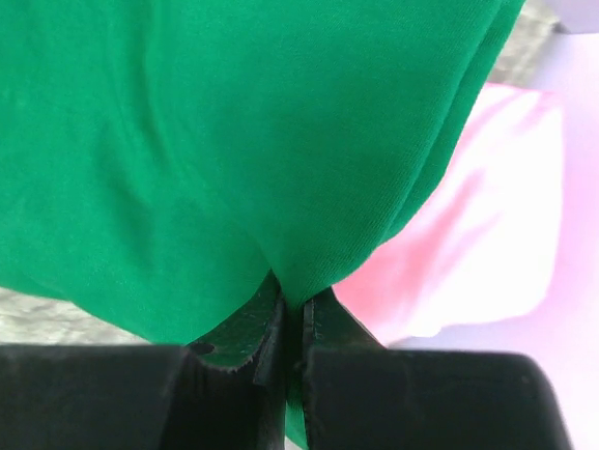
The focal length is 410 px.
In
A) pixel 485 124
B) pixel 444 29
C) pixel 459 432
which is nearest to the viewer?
pixel 459 432

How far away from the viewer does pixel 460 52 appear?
115mm

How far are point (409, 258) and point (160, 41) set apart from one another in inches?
7.92

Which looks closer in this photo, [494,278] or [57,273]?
[57,273]

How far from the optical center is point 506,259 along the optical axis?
31.9 cm

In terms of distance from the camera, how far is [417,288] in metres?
0.28

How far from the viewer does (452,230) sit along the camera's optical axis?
0.29 metres

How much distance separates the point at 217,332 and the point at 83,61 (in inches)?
5.66

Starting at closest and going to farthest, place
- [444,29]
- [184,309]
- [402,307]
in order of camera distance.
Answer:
[444,29] < [184,309] < [402,307]

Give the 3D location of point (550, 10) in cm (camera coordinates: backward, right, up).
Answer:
(-38.6, 24.8, 21.1)

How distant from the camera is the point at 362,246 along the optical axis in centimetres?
11.4

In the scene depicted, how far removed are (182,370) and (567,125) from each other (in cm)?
47.2

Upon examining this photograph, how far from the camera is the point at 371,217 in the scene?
11.4cm

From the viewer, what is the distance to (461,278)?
299mm

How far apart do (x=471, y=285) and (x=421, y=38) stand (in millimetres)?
236

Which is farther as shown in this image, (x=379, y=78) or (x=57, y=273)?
(x=57, y=273)

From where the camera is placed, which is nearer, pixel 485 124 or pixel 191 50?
pixel 191 50

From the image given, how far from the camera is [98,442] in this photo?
3.0 cm

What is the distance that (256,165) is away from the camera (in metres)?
0.13

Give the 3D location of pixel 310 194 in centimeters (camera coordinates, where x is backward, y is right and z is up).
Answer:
(-12.2, 0.3, 0.9)

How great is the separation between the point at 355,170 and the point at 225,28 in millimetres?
62

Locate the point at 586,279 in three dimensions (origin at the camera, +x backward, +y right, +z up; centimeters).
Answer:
(-35.3, 25.7, -4.9)

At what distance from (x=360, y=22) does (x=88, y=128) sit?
127 millimetres
